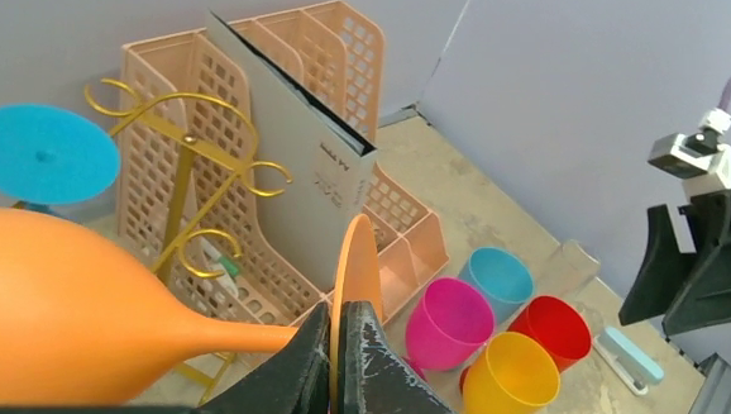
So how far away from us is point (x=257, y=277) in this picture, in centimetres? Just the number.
68.5
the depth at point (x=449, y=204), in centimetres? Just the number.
96.7
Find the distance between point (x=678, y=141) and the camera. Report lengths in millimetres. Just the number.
476
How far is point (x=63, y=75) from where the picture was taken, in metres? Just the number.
0.550
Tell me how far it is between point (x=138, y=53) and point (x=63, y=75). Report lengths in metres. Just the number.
0.088
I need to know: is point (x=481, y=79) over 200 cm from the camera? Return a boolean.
False
